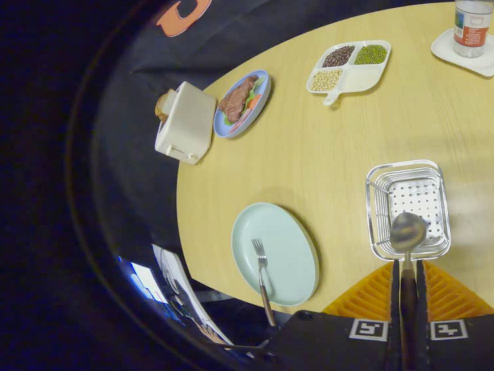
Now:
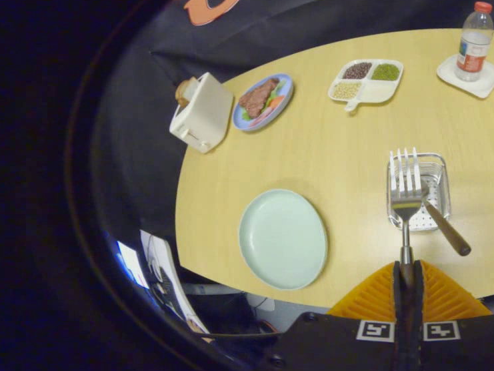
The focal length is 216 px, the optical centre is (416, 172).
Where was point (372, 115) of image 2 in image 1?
[357, 107]
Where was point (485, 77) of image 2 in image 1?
[489, 51]
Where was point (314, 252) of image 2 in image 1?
[305, 270]
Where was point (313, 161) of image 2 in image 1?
[295, 165]
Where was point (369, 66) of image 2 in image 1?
[351, 50]
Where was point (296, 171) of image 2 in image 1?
[279, 178]
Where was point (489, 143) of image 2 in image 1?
out of view
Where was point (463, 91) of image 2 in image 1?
[464, 69]
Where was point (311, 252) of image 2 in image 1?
[302, 270]
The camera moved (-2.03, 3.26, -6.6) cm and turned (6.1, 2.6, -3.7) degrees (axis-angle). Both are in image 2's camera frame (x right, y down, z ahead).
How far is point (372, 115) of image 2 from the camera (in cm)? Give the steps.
In image 1: (357, 107)
Lens distortion: too large to triangulate
Estimated depth ≈ 41.8 cm
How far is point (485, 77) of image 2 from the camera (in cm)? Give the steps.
In image 1: (489, 51)
Lens distortion: too large to triangulate
Estimated depth ≈ 43.8 cm
